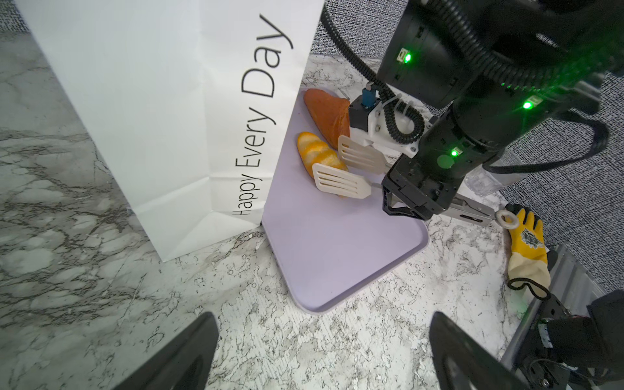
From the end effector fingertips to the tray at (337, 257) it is 0.22 m.
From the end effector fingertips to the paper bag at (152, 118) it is 0.13 m.
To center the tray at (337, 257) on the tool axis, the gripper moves 0.03 m right and 0.12 m down.
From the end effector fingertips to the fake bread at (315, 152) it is 0.28 m.
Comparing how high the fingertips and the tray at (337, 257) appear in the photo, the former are lower.
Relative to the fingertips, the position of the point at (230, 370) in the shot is lower.
